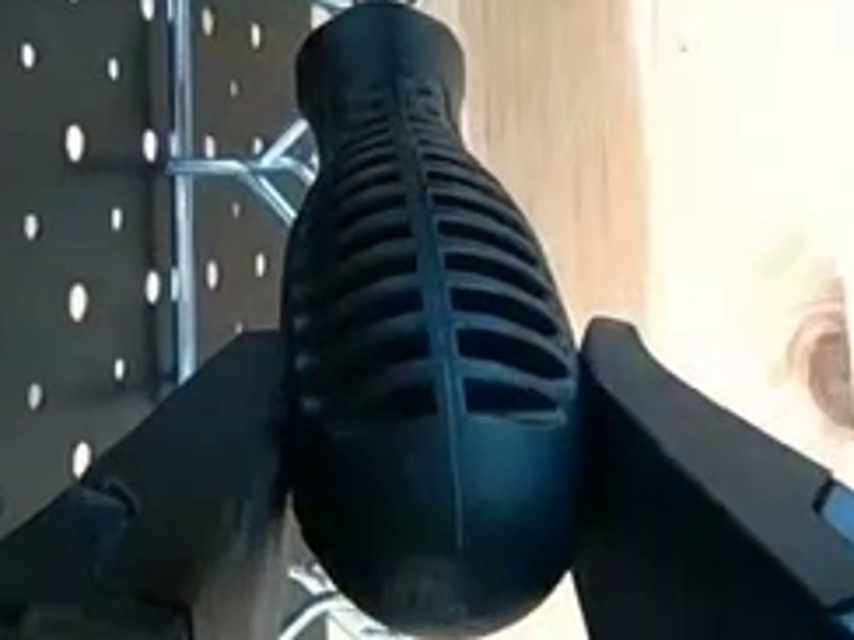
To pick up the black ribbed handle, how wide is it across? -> I'd say 23mm.
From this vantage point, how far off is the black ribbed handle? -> It's 88mm away.
